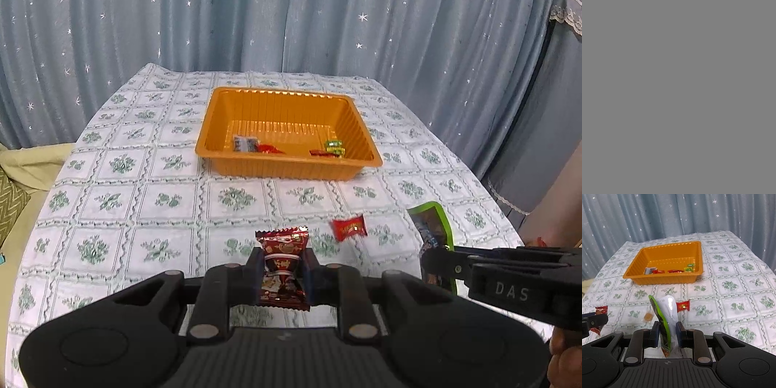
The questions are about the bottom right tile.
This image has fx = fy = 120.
[request] Distance of the small tan candy @ (648, 316) from the lens? I need it in cm. Leave out the unit.
[reply] 33.6
[request] What's the distance from my viewpoint to the point at (597, 356)? I need it in cm. Leave out the unit.
[reply] 4.9
[request] Would you say the point at (723, 218) is behind the point at (650, 239), depth-wise, from the camera's view? Write 1 for yes and 0 for no.
[reply] 0
[request] does the point at (683, 317) sit closer to the lens than the point at (602, 210) does
Write 1 for yes and 0 for no.
[reply] 1
